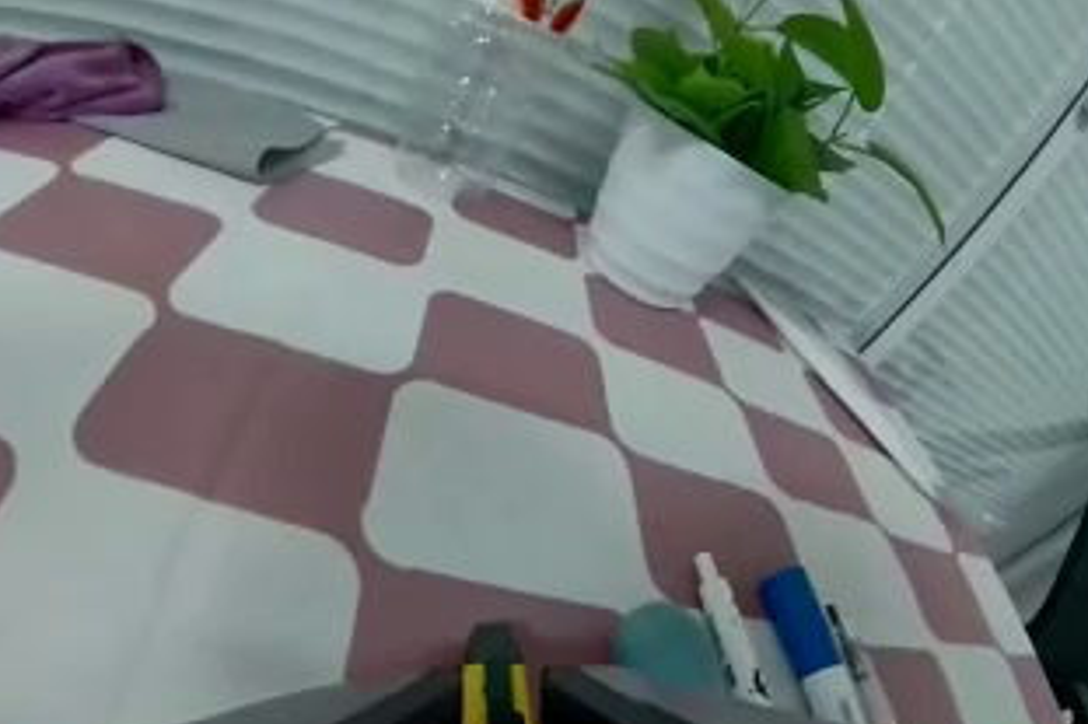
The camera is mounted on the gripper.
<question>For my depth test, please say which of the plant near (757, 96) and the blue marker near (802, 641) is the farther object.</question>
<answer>The plant.</answer>
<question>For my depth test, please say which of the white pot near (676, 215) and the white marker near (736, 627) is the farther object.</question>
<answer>The white pot.</answer>
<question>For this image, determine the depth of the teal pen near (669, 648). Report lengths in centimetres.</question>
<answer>About 13.0 centimetres.</answer>
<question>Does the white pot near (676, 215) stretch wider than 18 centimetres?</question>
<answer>Nope.</answer>
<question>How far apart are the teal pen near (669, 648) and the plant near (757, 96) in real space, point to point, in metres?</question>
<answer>About 0.239 metres.</answer>
